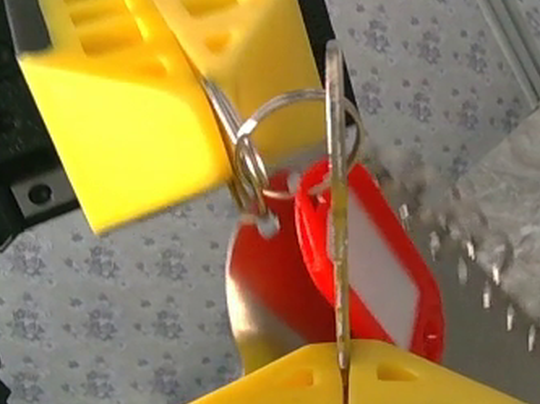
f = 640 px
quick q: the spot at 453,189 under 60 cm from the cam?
No
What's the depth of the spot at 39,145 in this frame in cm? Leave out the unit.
16.9
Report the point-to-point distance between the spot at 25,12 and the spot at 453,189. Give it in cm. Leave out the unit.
81.9
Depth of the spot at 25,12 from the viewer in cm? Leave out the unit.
12.1
